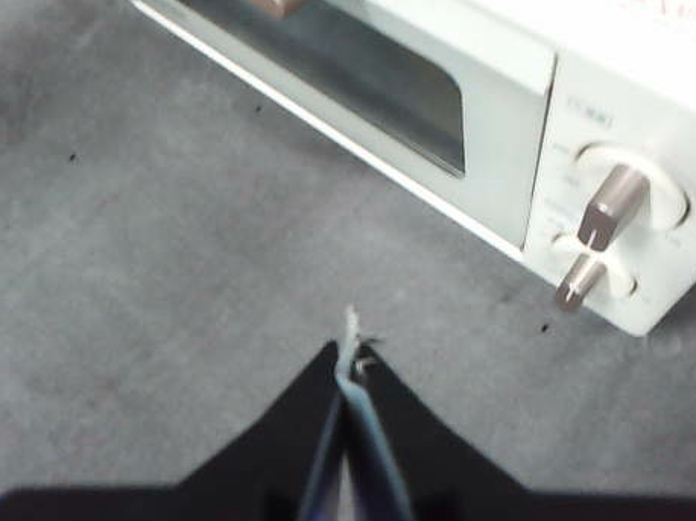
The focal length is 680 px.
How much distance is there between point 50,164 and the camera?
0.43m

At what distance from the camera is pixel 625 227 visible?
0.697ft

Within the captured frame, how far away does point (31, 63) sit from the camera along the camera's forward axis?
0.46 m

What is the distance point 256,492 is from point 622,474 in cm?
30.1

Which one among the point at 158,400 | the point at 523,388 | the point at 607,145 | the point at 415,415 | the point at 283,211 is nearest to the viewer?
the point at 415,415

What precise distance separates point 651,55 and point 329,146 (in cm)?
24.9

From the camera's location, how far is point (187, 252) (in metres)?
0.39

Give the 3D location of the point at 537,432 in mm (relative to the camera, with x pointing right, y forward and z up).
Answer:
(91, 335, -82)

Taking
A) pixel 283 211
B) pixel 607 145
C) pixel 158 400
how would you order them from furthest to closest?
pixel 283 211 → pixel 158 400 → pixel 607 145

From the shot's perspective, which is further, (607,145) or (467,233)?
(467,233)

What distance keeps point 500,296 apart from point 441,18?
187mm

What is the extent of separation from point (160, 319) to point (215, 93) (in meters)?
0.15

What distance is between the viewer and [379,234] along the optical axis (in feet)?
1.25

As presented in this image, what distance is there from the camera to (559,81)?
0.19 metres

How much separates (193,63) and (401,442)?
39.2cm

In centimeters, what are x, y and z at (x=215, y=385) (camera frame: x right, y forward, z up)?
(-7.0, 36.6, -6.6)

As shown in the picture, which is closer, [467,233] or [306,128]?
[467,233]

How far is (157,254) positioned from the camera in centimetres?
39.5

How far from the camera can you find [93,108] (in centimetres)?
43.6

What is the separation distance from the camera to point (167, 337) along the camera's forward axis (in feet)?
1.24

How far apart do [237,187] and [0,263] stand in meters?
0.15

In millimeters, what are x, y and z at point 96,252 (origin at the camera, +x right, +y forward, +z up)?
(-147, 401, 5)

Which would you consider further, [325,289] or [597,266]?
[325,289]
